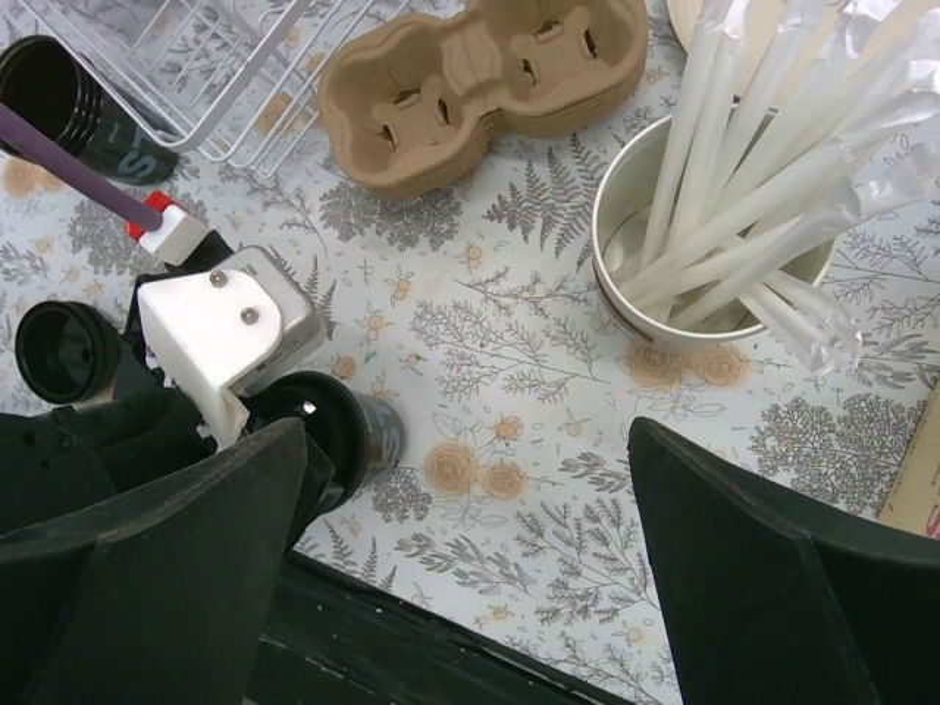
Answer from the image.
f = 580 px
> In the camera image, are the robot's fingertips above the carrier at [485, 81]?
No.
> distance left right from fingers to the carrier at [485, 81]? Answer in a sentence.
Lining my fingers up with the carrier at [485, 81] takes a sideways move of 0.9 cm to the right.
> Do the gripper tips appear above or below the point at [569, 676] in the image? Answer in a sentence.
In the image, the gripper tips are above the point at [569, 676].
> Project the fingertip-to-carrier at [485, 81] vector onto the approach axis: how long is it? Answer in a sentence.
Moving straight along its axis, the tool tip reaches the level of the carrier at [485, 81] after 28.3 cm.
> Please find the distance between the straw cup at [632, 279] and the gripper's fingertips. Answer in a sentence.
The distance separating the straw cup at [632, 279] from the fingertips is 23.8 cm.
